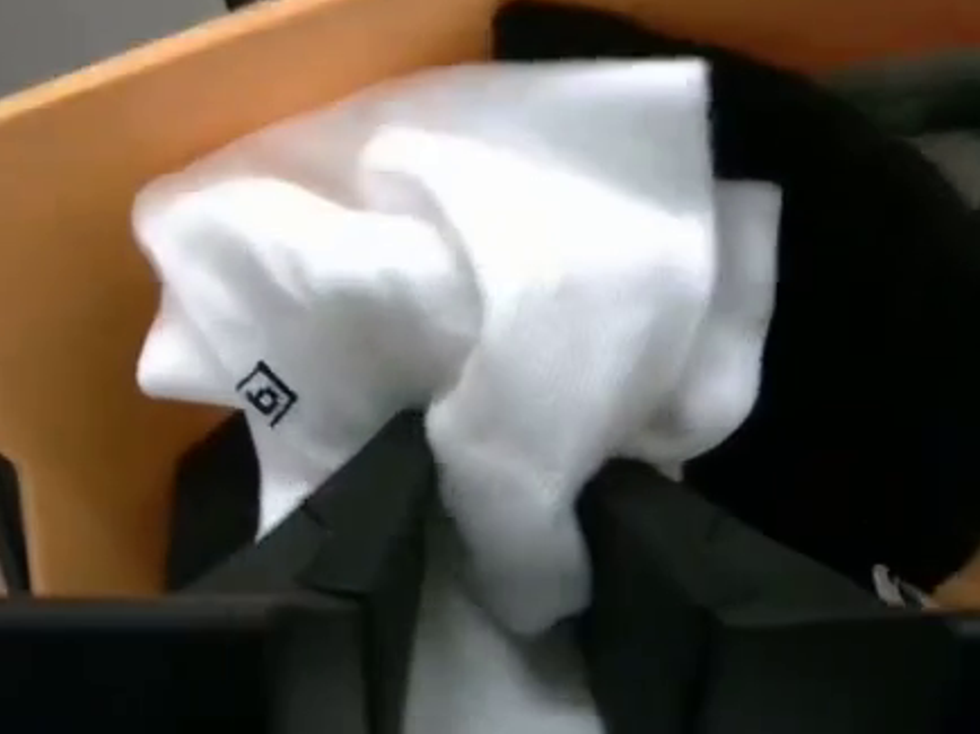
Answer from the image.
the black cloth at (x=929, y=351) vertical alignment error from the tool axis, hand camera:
Up 17 millimetres.
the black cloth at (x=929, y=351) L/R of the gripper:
Right.
